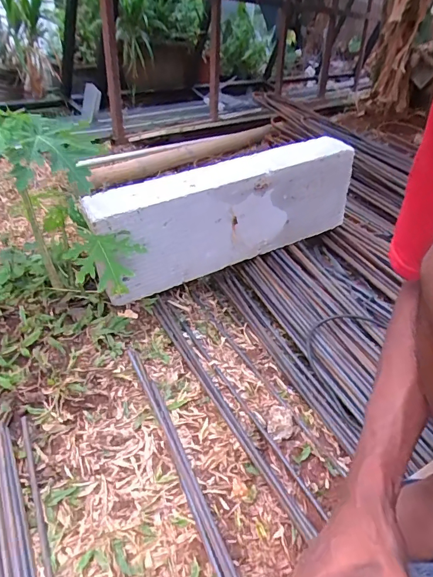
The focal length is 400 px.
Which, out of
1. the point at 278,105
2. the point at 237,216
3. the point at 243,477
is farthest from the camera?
the point at 278,105

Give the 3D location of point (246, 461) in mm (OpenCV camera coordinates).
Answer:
(41, 239, 558)

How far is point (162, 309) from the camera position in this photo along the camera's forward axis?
81.2 cm

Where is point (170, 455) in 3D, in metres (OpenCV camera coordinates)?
(-0.063, 0.229, 0.555)

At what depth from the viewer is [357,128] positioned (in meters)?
2.175

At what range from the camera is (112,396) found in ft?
2.045

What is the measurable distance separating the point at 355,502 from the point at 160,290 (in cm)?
56.9

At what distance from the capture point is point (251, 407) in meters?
0.637

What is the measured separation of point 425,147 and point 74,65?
8.708 feet

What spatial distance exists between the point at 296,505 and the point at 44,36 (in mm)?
2769

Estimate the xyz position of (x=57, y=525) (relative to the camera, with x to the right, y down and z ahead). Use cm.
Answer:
(-18.5, 27.6, 47.1)

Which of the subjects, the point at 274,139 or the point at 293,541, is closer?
the point at 293,541

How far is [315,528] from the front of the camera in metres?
0.484

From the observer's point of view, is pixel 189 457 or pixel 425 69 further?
pixel 425 69

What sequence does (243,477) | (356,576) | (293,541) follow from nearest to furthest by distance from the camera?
(356,576) → (293,541) → (243,477)

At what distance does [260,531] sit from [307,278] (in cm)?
55.7

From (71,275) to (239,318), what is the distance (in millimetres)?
349

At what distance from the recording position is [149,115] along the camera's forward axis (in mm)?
2251

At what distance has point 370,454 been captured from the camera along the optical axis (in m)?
0.368

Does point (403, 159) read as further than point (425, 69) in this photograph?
No

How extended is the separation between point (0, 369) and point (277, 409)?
43.7cm

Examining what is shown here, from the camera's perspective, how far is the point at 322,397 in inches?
27.25

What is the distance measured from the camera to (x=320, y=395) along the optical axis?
0.697 metres
